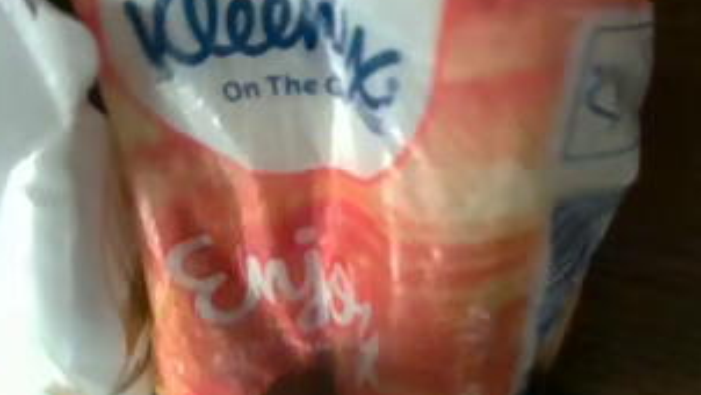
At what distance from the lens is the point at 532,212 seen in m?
0.065

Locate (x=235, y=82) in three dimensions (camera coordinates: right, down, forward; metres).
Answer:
(-0.010, -0.011, 0.070)

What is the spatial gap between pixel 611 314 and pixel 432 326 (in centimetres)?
2.8

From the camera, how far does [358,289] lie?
7.4 centimetres

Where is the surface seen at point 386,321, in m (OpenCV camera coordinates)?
(0.004, 0.012, 0.073)

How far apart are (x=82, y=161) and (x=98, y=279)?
1.6 cm

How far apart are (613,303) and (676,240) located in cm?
1.1

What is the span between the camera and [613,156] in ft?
0.218

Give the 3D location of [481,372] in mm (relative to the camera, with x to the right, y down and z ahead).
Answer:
(13, 17, 73)

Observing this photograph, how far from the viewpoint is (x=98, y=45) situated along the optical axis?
73mm

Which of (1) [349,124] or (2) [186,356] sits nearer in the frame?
(1) [349,124]

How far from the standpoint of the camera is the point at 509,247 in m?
0.066

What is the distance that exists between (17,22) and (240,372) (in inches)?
1.79

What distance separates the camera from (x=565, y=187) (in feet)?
0.213

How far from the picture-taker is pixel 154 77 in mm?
72

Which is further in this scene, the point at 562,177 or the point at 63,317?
the point at 63,317

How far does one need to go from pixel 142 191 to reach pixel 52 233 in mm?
11

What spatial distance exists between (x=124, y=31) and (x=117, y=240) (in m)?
0.024

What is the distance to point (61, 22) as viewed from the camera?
7.2cm

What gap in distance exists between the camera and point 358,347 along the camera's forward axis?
0.078 meters
